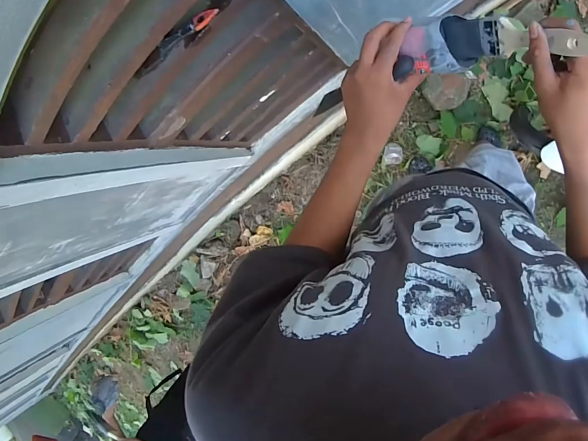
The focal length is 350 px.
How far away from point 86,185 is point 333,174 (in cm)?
37.6

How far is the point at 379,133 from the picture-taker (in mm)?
405

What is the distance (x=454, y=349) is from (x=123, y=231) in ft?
2.673

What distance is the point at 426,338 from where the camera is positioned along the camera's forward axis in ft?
0.745

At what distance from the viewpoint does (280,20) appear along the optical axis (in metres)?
0.505

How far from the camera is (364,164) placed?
0.429m

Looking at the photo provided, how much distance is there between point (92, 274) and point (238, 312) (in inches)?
36.95

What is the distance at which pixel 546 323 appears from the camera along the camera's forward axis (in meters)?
0.203

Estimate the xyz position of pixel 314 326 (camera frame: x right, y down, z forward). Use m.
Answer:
(0.013, 0.082, 0.259)

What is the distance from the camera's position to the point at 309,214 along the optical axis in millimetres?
481

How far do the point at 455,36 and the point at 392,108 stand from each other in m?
0.131

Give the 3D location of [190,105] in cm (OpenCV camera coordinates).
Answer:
(-19.5, -19.8, 59.1)

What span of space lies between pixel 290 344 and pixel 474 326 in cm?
13.8

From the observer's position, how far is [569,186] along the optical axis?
11.29 inches

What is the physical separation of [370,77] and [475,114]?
114.2 cm

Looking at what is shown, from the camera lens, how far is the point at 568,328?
0.193 m

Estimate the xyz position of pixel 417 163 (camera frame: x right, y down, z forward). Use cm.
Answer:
(53.2, -24.3, 142.2)

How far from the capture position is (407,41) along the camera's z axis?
0.361m
